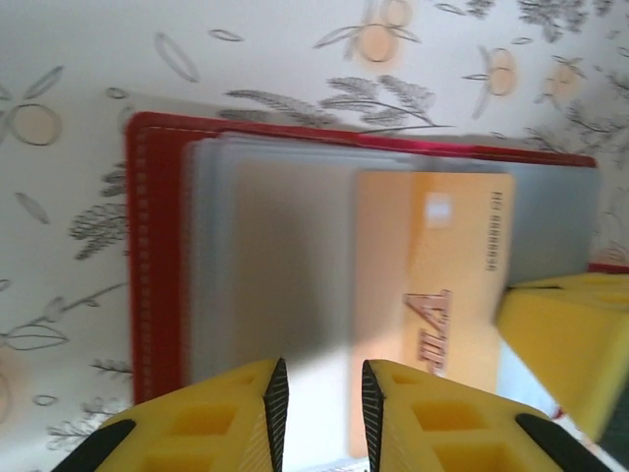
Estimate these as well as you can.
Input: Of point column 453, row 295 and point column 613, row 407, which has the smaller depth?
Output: point column 613, row 407
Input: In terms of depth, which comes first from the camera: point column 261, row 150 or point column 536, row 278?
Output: point column 261, row 150
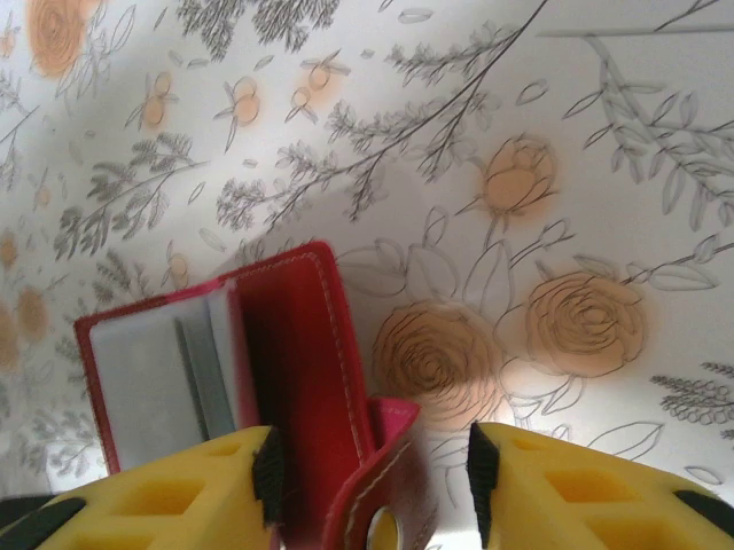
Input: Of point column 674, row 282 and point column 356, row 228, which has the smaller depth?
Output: point column 674, row 282
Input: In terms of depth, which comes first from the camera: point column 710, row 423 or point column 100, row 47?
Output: point column 710, row 423
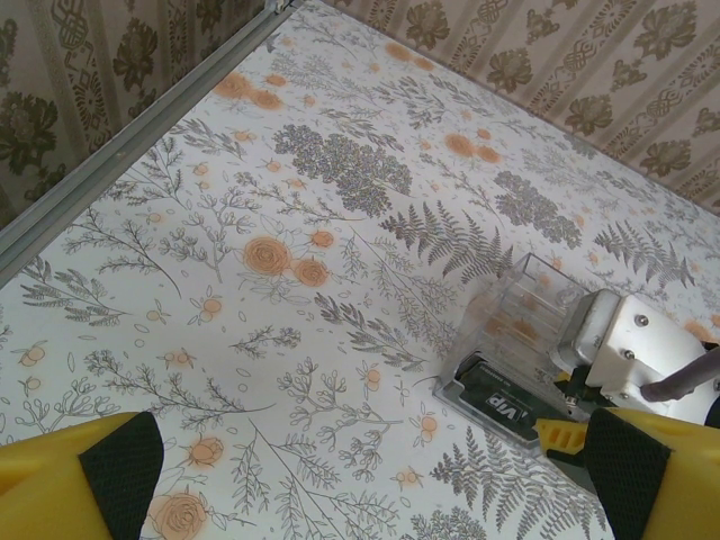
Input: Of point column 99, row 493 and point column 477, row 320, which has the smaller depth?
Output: point column 99, row 493
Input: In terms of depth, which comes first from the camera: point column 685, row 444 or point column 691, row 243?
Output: point column 685, row 444
